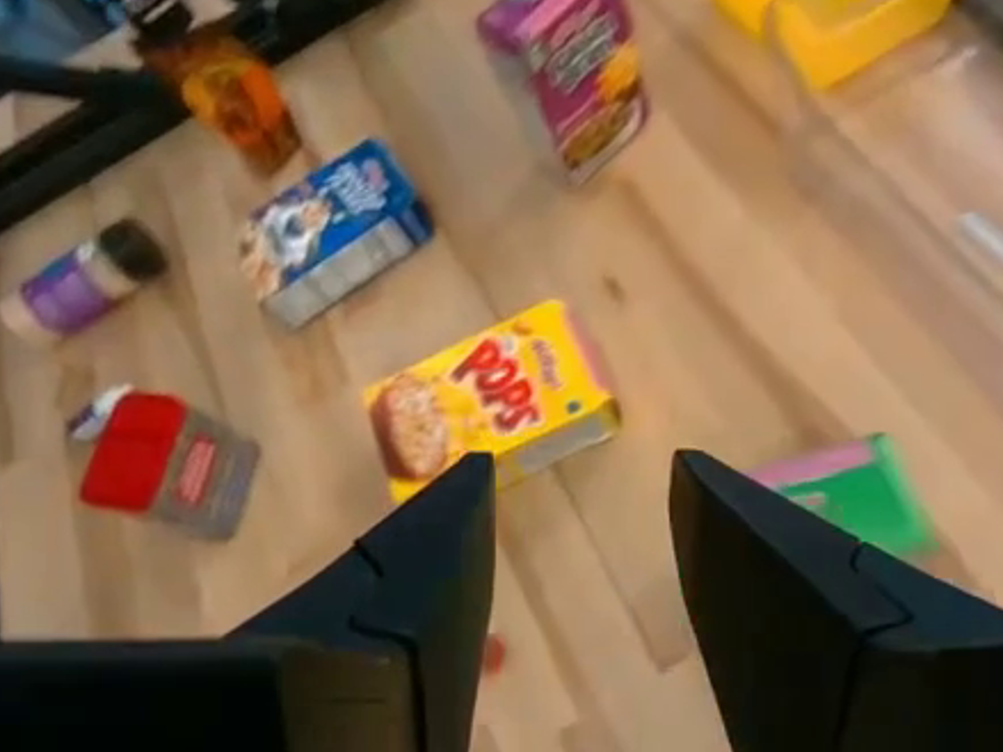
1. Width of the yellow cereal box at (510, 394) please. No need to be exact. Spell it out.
Eighty-one millimetres
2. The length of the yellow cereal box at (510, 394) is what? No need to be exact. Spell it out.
One hundred twenty-three millimetres
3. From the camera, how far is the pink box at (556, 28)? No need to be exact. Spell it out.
Three hundred ninety-six millimetres
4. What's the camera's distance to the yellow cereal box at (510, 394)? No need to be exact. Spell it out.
Three hundred ninety-four millimetres
